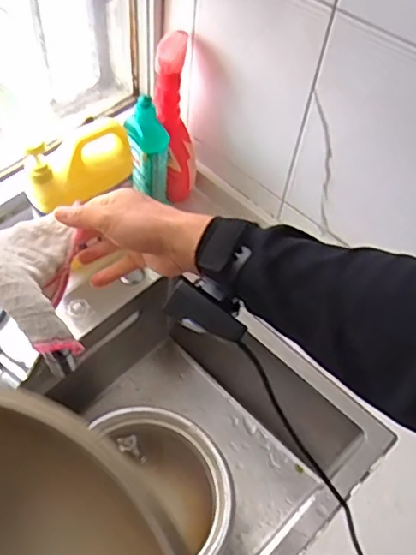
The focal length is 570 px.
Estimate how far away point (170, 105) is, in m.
0.82
